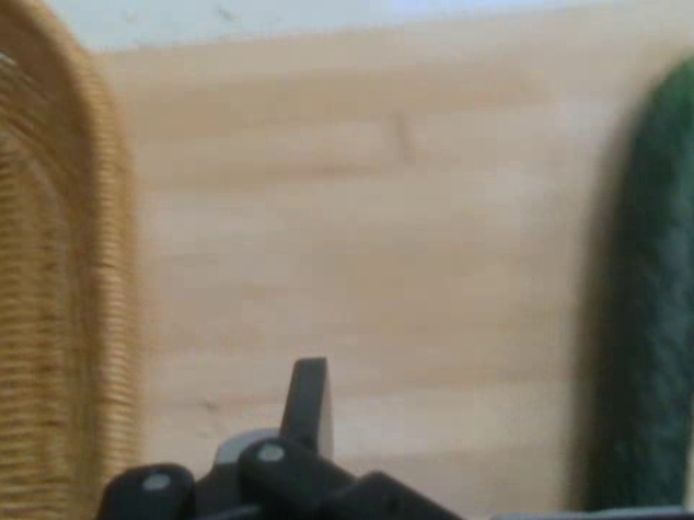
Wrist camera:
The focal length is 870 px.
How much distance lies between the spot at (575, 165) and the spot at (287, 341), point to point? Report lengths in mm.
It comes to 139mm.
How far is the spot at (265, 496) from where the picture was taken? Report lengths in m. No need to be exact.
The camera is 0.12m from the spot at (265, 496).
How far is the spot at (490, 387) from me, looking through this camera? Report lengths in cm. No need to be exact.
It's 34cm away.
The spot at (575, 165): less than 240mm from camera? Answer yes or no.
No
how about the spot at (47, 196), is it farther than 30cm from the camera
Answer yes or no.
Yes
